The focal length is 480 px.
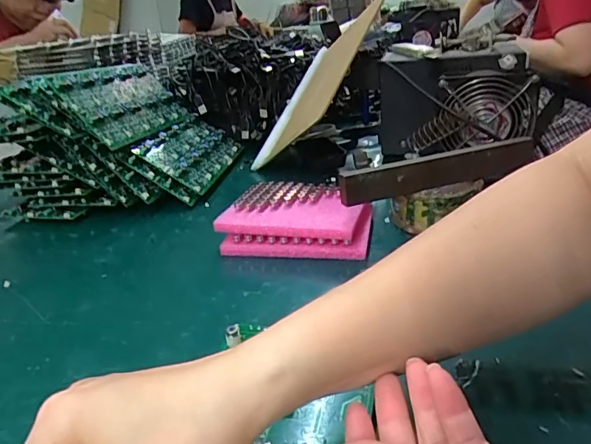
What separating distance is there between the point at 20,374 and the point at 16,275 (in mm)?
158

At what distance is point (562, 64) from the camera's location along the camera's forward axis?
1.030 meters

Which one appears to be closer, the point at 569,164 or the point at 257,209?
the point at 569,164

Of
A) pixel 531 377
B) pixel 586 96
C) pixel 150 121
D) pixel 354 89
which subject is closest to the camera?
pixel 531 377

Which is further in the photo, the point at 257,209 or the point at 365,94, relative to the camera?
the point at 365,94

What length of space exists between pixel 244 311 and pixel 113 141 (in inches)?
11.35

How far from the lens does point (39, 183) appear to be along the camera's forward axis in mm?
565

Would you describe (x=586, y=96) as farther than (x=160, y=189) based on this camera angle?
Yes

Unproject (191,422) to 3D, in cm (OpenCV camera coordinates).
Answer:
(-4.0, 7.7, 18.4)

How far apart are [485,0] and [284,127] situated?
211.5cm

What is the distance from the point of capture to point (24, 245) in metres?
0.540

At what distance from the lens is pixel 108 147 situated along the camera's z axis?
55.6 centimetres

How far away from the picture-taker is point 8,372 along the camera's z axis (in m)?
0.338

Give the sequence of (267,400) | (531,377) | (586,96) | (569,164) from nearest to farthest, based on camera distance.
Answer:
(267,400)
(569,164)
(531,377)
(586,96)

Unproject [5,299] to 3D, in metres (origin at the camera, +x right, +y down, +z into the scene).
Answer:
(-0.258, 0.069, 0.425)

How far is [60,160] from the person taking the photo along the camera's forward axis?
55.9 cm

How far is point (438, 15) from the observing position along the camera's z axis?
1544 millimetres

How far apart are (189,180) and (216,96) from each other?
216 mm

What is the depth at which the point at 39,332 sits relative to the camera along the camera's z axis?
380 mm

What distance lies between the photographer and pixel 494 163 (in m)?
0.485

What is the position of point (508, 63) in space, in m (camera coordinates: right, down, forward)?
(0.271, -0.201, 0.608)

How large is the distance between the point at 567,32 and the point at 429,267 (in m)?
1.009

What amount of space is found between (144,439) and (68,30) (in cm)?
113.7
